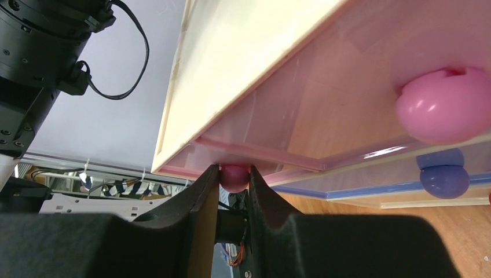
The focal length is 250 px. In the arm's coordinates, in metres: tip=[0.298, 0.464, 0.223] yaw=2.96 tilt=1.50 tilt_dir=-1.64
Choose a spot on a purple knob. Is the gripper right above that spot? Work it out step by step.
Purple knob: pixel (444, 180)
Where the gripper would land: (233, 170)
Error right in the image ≈ 0.074 m
Error up in the image ≈ -0.017 m
Image right, in the arm's axes = (cos(yaw), sin(yaw)) = (cos(2.96), sin(2.96)) = (-0.984, 0.181)
Image up, in the arm's axes = (-sin(yaw), cos(yaw)) = (-0.181, -0.984)
Move = error right * image right + error up * image up = 0.074 * (-0.984, 0.181) + (-0.017) * (-0.181, -0.984) = (-0.070, 0.030) m
New position = tip + move = (0.298, 0.464) + (-0.070, 0.030) = (0.228, 0.494) m
Length of the move = sqrt((-0.070)^2 + 0.030^2) = 0.076 m
Lined up (within 0.02 m)? 0.076 >= 0.02, so no
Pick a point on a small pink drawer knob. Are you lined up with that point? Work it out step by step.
Small pink drawer knob: pixel (234, 180)
Where the gripper would land: (233, 170)
Error right in the image ≈ 0.009 m
Error up in the image ≈ -0.011 m
Image right, in the arm's axes = (cos(yaw), sin(yaw)) = (cos(2.96), sin(2.96)) = (-0.984, 0.181)
Image up, in the arm's axes = (-sin(yaw), cos(yaw)) = (-0.181, -0.984)
Move = error right * image right + error up * image up = 0.009 * (-0.984, 0.181) + (-0.011) * (-0.181, -0.984) = (-0.007, 0.012) m
New position = tip + move = (0.298, 0.464) + (-0.007, 0.012) = (0.291, 0.476) m
Length of the move = sqrt((-0.007)^2 + 0.012^2) = 0.014 m
Lined up (within 0.02 m)? 0.014 < 0.02, so yes
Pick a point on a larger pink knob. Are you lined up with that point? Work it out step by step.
Larger pink knob: pixel (442, 104)
Where the gripper would land: (233, 170)
Error right in the image ≈ 0.104 m
Error up in the image ≈ -0.023 m, ignoring height (the point only appears above the landing spot because of the viewpoint)
Image right, in the arm's axes = (cos(yaw), sin(yaw)) = (cos(2.96), sin(2.96)) = (-0.984, 0.181)
Image up, in the arm's axes = (-sin(yaw), cos(yaw)) = (-0.181, -0.984)
Move = error right * image right + error up * image up = 0.104 * (-0.984, 0.181) + (-0.023) * (-0.181, -0.984) = (-0.098, 0.041) m
New position = tip + move = (0.298, 0.464) + (-0.098, 0.041) = (0.200, 0.505) m
Length of the move = sqrt((-0.098)^2 + 0.041^2) = 0.106 m
Lined up (within 0.02 m)? 0.106 >= 0.02, so no
